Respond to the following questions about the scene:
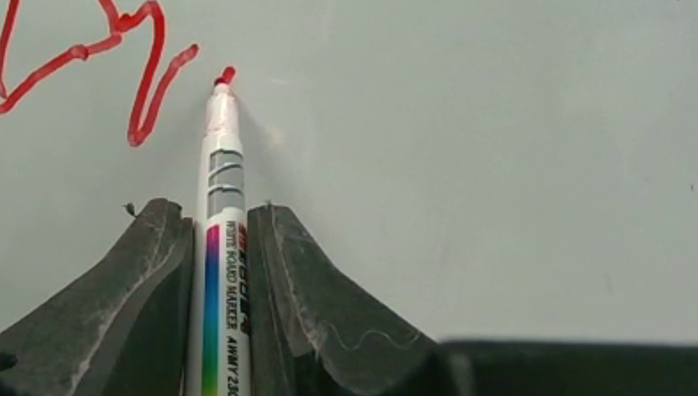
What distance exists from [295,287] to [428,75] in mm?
113

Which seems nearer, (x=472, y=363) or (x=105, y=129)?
(x=472, y=363)

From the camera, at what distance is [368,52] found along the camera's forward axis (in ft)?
0.654

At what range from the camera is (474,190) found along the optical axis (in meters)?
0.207

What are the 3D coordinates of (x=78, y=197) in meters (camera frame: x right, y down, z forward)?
(-0.082, 0.000, 0.226)

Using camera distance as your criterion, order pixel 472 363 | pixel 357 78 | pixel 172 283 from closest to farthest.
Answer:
pixel 472 363 → pixel 172 283 → pixel 357 78

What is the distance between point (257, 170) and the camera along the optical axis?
21.4 centimetres

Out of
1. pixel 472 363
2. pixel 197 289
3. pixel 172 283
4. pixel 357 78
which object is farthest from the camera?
pixel 357 78

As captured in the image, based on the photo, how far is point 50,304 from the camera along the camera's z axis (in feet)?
0.294

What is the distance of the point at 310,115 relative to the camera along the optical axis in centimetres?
20.7

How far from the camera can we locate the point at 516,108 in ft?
0.651

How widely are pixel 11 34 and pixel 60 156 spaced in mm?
39

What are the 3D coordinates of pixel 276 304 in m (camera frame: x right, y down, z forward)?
(-0.009, 0.013, 0.093)

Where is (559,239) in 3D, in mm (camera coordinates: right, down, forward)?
(53, 10, 207)

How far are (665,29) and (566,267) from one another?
0.209 ft

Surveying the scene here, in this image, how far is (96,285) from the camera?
0.312 ft

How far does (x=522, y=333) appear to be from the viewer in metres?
0.218

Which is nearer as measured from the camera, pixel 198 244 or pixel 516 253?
pixel 198 244

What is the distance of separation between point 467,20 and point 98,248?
0.419 feet

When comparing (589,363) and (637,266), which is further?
(637,266)

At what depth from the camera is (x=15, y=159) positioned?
225mm

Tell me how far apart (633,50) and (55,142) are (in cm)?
15.9

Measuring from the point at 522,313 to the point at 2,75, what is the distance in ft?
0.535
